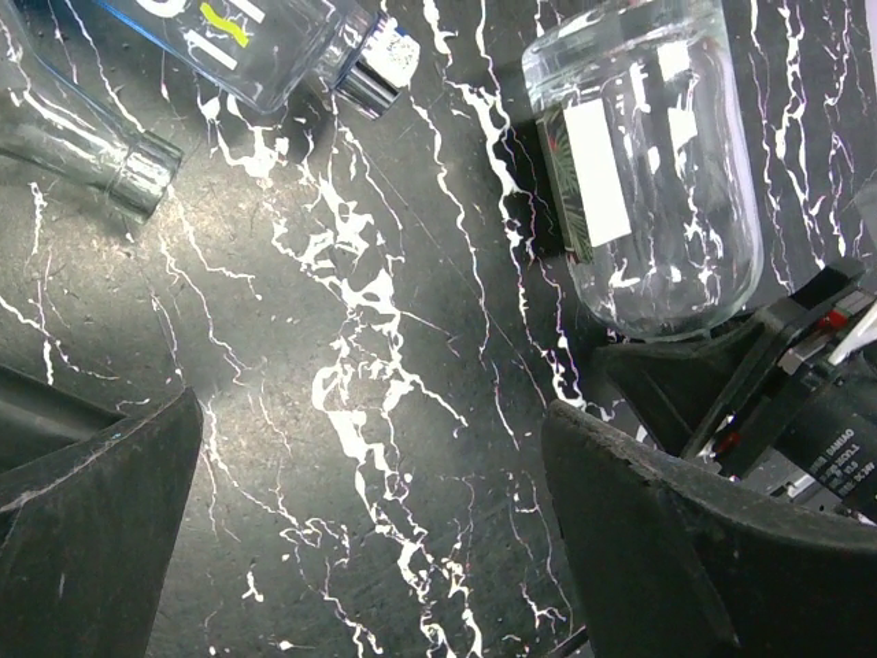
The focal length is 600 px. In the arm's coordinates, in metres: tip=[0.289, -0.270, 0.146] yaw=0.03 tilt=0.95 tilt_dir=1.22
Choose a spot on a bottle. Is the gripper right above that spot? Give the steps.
Bottle: at (650, 298)
Spot straight below the gripper: (237, 368)
Offset right in the image ≈ 0.227 m
Offset up in the image ≈ 0.035 m
Image right, in the arm's axes = (cos(yaw), sin(yaw)) = (cos(0.03), sin(0.03)) = (1.000, 0.030)
Image up, in the arm's axes = (-sin(yaw), cos(yaw)) = (-0.030, 1.000)
Move = offset right * image right + offset up * image up = 0.227 * (1.000, 0.030) + 0.035 * (-0.030, 1.000) = (0.226, 0.042) m
New position = tip + move = (0.289, -0.270) + (0.226, 0.042) = (0.515, -0.228) m
Length of the move = sqrt(0.226^2 + 0.042^2) = 0.230 m
Lined up (within 0.02 m)? 0.230 >= 0.02, so no
